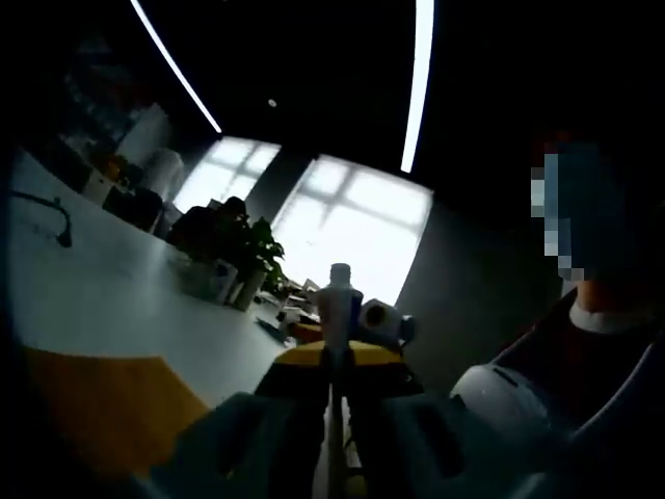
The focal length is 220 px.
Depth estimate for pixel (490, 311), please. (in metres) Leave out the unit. 2.02
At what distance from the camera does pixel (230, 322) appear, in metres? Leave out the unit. 0.54
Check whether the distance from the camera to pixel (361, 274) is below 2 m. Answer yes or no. no
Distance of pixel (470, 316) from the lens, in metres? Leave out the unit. 2.08
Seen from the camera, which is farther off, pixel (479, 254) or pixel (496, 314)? pixel (479, 254)
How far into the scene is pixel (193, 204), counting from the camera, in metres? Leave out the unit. 3.40
